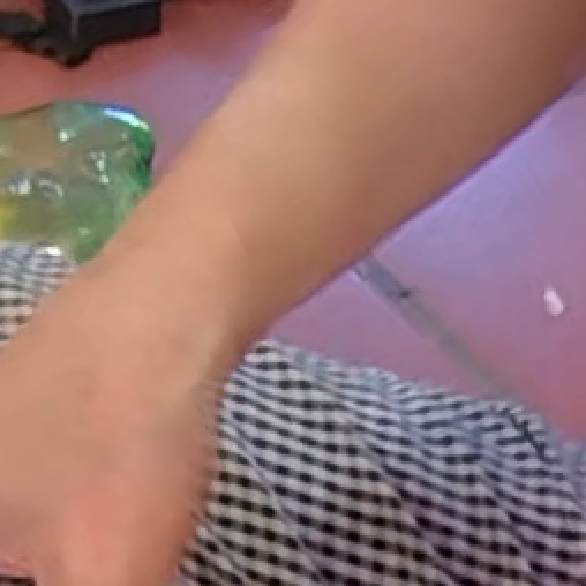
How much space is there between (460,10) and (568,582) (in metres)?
0.187

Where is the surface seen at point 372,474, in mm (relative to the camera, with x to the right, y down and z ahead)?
(26, 60, 438)

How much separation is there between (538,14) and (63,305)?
0.484 ft

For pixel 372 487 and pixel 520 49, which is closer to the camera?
pixel 520 49

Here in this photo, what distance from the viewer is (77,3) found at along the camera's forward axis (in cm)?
96.0

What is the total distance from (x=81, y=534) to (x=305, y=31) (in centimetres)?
14.0

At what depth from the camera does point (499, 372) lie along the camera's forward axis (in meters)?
0.829

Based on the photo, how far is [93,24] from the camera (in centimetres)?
97.0

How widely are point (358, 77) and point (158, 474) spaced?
0.362 feet

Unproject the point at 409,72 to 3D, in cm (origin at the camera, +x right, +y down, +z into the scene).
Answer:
(2.8, -5.4, 32.5)

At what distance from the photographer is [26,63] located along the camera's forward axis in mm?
948

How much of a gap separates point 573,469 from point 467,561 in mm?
56

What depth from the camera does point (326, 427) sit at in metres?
0.448

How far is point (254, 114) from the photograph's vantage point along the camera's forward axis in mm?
311

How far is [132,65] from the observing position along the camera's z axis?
997 millimetres

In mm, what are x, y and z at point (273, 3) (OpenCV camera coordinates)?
(-17, -239, 1087)

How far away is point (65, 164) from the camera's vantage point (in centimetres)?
75.8

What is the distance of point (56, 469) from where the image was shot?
263 mm
